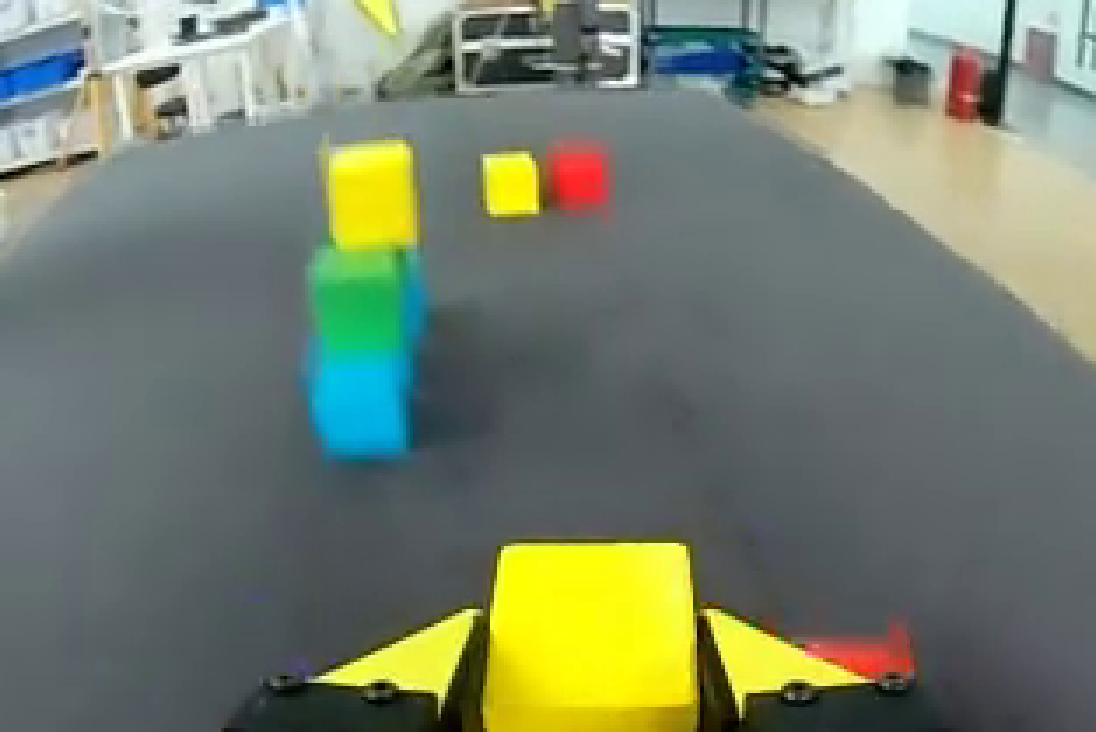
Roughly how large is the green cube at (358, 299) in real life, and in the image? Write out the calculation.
Real size ≈ 3.4 cm
Edge pixels: (358, 253), (358, 351)
Size in the image = 351 - 253 = 98 px
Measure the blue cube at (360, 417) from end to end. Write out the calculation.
Real size ≈ 3.6 cm
Edge pixels: (360, 355), (360, 457)
Size in the image = 457 - 355 = 102 px
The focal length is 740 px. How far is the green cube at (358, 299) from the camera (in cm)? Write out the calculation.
Distance = focal length * real size / size in the image = 740 * 3.4 / 98 = 25.7 cm
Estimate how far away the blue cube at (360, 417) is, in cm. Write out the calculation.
Distance = focal length * real size / size in the image = 740 * 3.6 / 102 = 26.1 cm
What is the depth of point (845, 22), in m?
4.403
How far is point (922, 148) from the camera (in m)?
3.478
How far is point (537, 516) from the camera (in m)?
0.229
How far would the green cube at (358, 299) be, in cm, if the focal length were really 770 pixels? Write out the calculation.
Distance = focal length * real size / size in the image = 770 * 3.4 / 98 = 26.7 cm
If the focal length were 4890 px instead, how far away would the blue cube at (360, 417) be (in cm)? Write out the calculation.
Distance = focal length * real size / size in the image = 4890 * 3.6 / 102 = 172.6 cm
